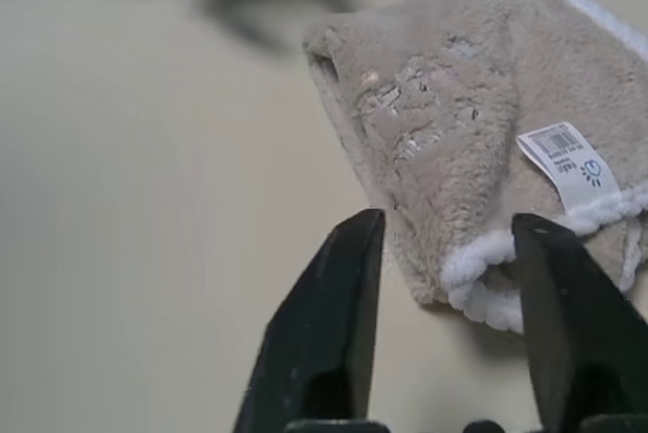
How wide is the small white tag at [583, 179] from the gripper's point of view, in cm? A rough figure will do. 3 cm
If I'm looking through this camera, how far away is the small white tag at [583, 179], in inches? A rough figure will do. 8 in
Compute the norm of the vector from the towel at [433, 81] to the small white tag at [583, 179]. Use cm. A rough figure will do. 7 cm
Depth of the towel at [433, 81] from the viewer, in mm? 219 mm
